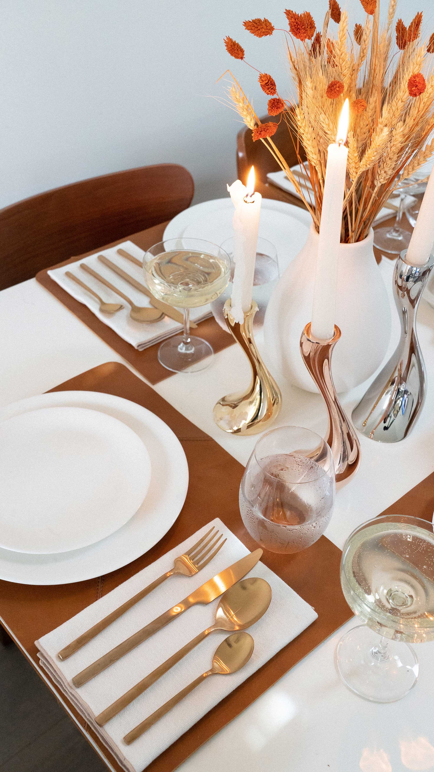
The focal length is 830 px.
depth reading for the gold dinner spoon @ [226, 617] ... 0.73 metres
deeper of pixel [109, 464] and the gold knife @ [172, 613] ... Pixel [109, 464]
closest to lens, pixel [0, 435] or pixel [130, 649] ... Pixel [130, 649]
the gold fork @ [179, 567] distance to camera ... 0.76 metres
